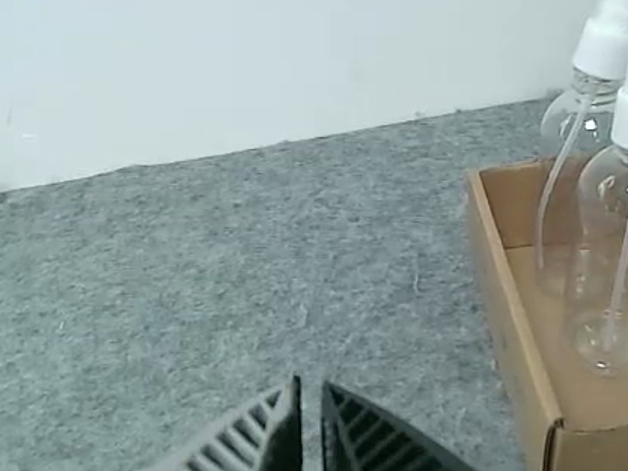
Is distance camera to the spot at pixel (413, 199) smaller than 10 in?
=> no
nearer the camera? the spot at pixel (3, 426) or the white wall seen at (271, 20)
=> Pretty sure it's the spot at pixel (3, 426).
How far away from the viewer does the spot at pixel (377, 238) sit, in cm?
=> Roughly 41.9 cm.
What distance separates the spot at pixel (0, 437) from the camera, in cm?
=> That's 33.8 cm.
